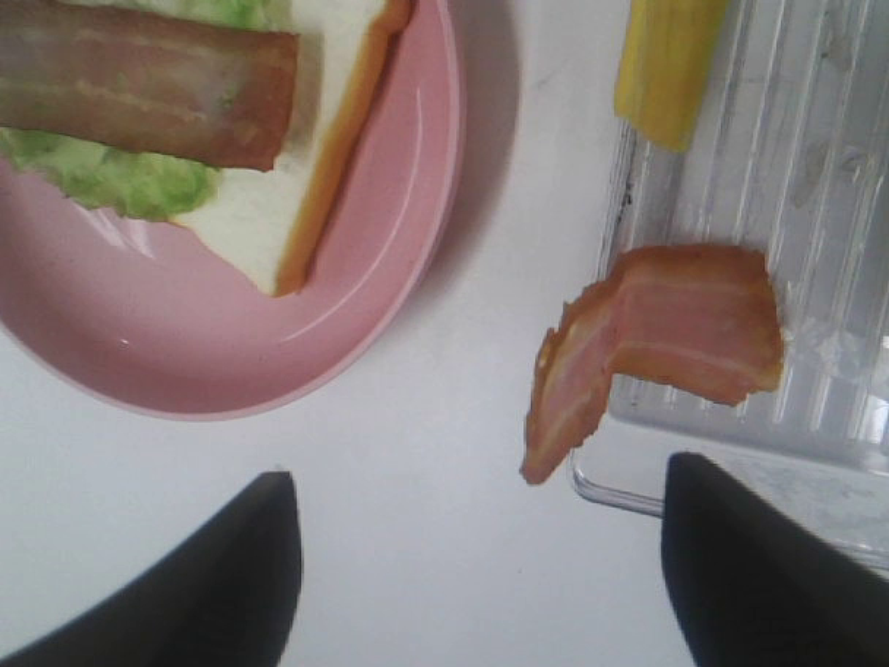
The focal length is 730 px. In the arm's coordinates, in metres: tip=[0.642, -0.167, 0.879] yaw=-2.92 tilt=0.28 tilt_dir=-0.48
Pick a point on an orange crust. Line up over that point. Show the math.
Orange crust: pixel (372, 57)
Going straight down, the gripper lands at: (545, 348)
Gap right in the picture ≈ -0.055 m
Gap up in the picture ≈ 0.091 m
Picture right, in the arm's axes = (cos(yaw), sin(yaw)) = (cos(-2.92), sin(-2.92)) = (-0.976, -0.220)
Picture up, in the arm's axes = (-sin(yaw), cos(yaw)) = (0.220, -0.976)
Move = gap right × picture right + gap up × picture up = -0.055 × (-0.976, -0.220) + 0.091 × (0.220, -0.976) = (0.074, -0.077) m
Goal = tip + move = (0.642, -0.167) + (0.074, -0.077) = (0.716, -0.244) m
Distance to move = √(0.074² + (-0.077)²) = 0.107 m
Lined up already (within 0.02 m)? 0.107 ≥ 0.02, so no
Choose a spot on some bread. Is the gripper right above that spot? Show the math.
Bread: pixel (265, 220)
Going straight down, the gripper lands at: (545, 348)
Gap right in the picture ≈ -0.090 m
Gap up in the picture ≈ 0.042 m
Picture right, in the arm's axes = (cos(yaw), sin(yaw)) = (cos(-2.92), sin(-2.92)) = (-0.976, -0.220)
Picture up, in the arm's axes = (-sin(yaw), cos(yaw)) = (0.220, -0.976)
Move = gap right × picture right + gap up × picture up = -0.090 × (-0.976, -0.220) + 0.042 × (0.220, -0.976) = (0.097, -0.021) m
Goal = tip + move = (0.642, -0.167) + (0.097, -0.021) = (0.739, -0.188) m
Distance to move = √(0.097² + (-0.021)²) = 0.099 m
Lined up (within 0.02 m)? 0.099 ≥ 0.02, so no
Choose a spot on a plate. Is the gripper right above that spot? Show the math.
Plate: pixel (125, 306)
Going straight down, the gripper lands at: (545, 348)
Gap right in the picture ≈ -0.160 m
Gap up in the picture ≈ 0.006 m
Picture right, in the arm's axes = (cos(yaw), sin(yaw)) = (cos(-2.92), sin(-2.92)) = (-0.976, -0.220)
Picture up, in the arm's axes = (-sin(yaw), cos(yaw)) = (0.220, -0.976)
Move = gap right × picture right + gap up × picture up = -0.160 × (-0.976, -0.220) + 0.006 × (0.220, -0.976) = (0.157, 0.029) m
Goal = tip + move = (0.642, -0.167) + (0.157, 0.029) = (0.799, -0.138) m
Distance to move = √(0.157² + 0.029²) = 0.160 m
Lined up (within 0.02 m)? 0.160 ≥ 0.02, so no
